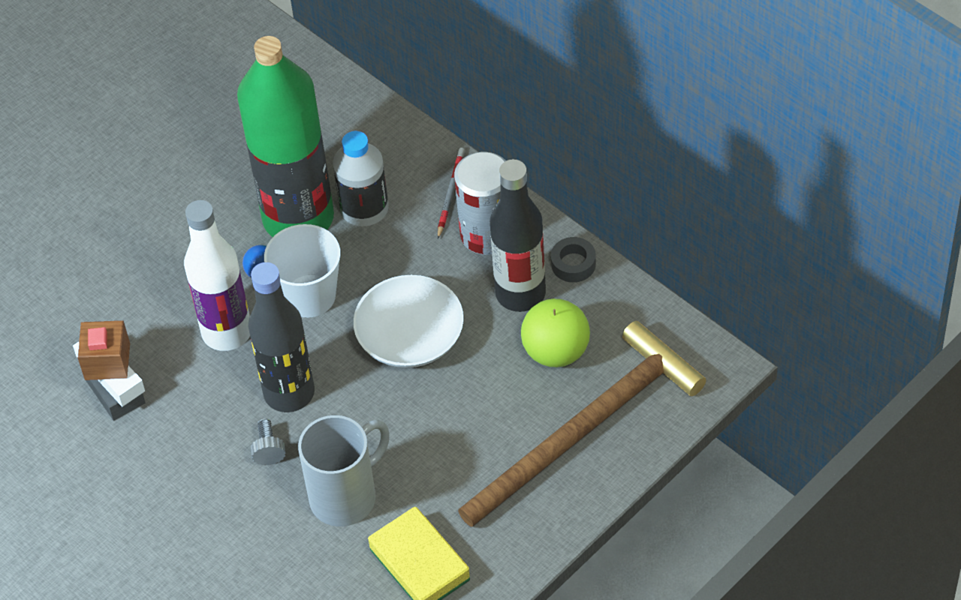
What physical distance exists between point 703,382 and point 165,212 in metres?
0.697

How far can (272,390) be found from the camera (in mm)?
2888

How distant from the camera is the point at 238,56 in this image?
3239 millimetres

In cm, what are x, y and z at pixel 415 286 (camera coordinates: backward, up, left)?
(-299.0, 1.5, 7.6)

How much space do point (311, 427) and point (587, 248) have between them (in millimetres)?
437

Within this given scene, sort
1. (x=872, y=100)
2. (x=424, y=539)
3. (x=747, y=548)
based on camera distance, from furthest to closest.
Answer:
1. (x=872, y=100)
2. (x=424, y=539)
3. (x=747, y=548)

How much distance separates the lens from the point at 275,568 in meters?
2.804

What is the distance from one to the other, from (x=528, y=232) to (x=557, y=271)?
0.473ft

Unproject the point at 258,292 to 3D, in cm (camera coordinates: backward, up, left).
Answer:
(-276.0, 0.8, 24.1)

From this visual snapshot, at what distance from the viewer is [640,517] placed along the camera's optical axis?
385.8cm

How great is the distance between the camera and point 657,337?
293.0 centimetres

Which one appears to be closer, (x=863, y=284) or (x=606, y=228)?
(x=863, y=284)

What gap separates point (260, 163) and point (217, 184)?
187 millimetres

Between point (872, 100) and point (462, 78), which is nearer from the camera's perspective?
point (872, 100)

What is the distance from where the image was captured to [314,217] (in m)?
3.032

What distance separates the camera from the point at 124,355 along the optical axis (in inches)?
113.39

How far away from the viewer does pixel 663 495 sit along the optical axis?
12.725 feet
